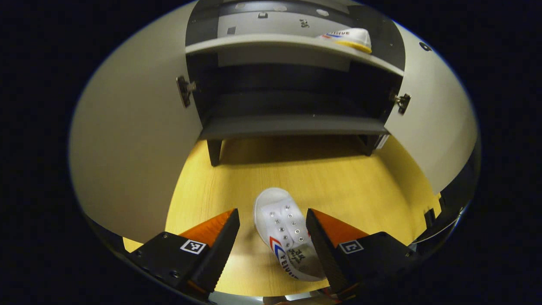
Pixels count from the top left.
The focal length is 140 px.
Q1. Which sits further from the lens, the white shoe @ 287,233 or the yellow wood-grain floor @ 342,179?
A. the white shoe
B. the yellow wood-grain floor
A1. B

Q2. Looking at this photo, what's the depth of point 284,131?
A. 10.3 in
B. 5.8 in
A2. A

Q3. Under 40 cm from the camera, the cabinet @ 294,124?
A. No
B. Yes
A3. B

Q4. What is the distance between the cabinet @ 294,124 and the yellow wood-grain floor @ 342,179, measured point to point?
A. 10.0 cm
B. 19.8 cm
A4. B

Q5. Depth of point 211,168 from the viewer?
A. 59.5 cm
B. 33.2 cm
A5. B

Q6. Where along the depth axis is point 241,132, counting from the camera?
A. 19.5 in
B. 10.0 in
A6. B

